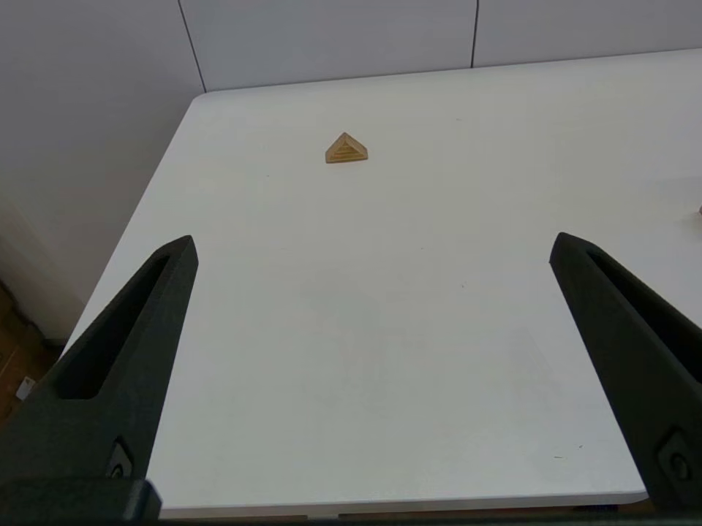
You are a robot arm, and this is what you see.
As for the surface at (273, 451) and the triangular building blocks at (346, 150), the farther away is the triangular building blocks at (346, 150).
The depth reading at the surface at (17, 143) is 76.5 centimetres.
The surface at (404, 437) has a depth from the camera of 29.7 centimetres.
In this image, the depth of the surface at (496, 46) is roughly 67.6 centimetres.
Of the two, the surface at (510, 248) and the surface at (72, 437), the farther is the surface at (510, 248).
